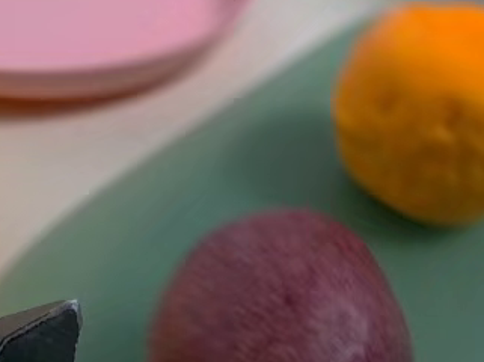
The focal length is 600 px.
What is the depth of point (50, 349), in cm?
9.0
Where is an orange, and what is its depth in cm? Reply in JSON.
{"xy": [456, 94], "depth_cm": 16.2}
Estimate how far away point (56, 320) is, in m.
0.093
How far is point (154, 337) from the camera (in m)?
0.118
